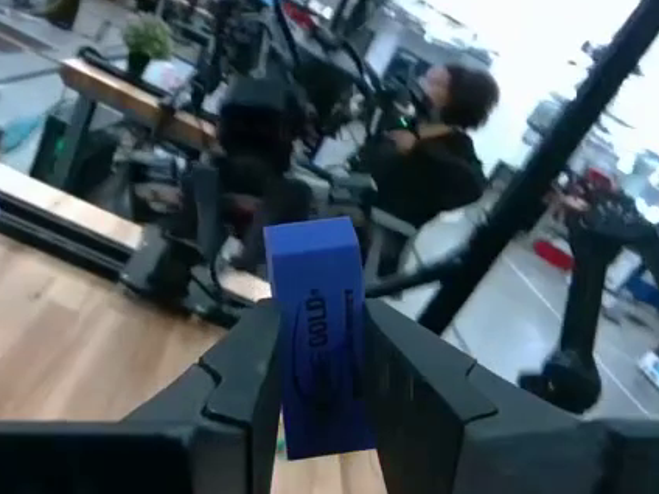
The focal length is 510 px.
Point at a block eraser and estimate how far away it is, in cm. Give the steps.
Location: (316, 334)
Edges: (309, 221), (333, 453)
Apparent size = sqrt((333 - 309)^2 + (453 - 221)^2) = 233 px
Physical size ≈ 4.8 cm
Distance = focal length * physical size / apparent size = 510 * 4.8 / 233 = 10.5 cm
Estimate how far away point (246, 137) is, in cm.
37.4
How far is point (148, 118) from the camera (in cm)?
168.5
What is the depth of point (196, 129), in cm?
169.9
